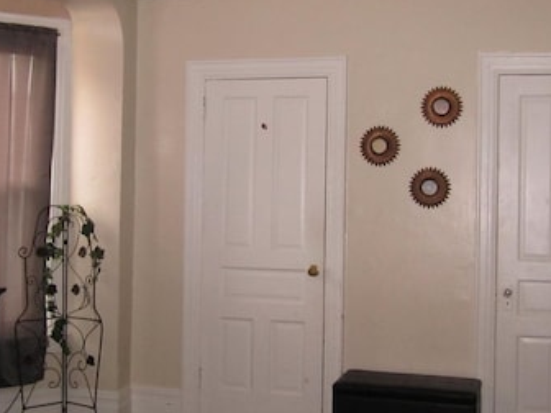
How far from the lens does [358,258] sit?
4.58 metres

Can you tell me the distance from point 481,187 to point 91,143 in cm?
235

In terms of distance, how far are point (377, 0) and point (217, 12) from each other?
98 centimetres

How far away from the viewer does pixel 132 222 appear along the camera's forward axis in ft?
16.3

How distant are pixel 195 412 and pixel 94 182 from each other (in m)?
1.53

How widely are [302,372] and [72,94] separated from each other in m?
2.21

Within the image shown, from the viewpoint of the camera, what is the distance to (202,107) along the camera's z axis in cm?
482

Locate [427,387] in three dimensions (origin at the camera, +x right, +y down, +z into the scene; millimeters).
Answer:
(797, 949, 4165)

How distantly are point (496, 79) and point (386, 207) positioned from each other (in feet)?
3.09

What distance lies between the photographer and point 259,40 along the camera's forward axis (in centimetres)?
471

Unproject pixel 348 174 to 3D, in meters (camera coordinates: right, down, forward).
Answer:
(0.43, -0.19, 4.58)

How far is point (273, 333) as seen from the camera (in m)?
4.74

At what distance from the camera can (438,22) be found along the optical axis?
442 cm

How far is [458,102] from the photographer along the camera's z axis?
4.38 metres

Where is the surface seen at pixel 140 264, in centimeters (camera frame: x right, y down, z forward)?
(-84, 36, 497)

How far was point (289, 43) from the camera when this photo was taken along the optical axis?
4.66 m

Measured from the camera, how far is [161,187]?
194 inches

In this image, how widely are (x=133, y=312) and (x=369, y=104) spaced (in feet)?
6.40
